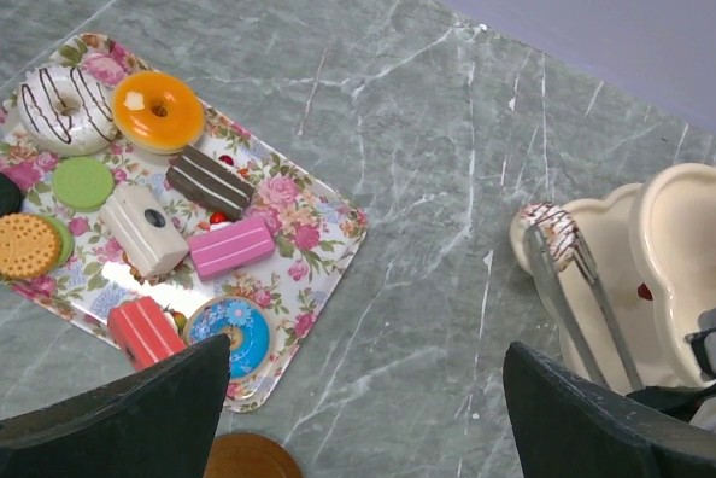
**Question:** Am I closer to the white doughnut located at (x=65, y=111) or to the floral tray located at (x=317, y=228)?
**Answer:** floral tray

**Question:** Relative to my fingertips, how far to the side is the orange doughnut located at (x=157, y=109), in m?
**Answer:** left by 0.190

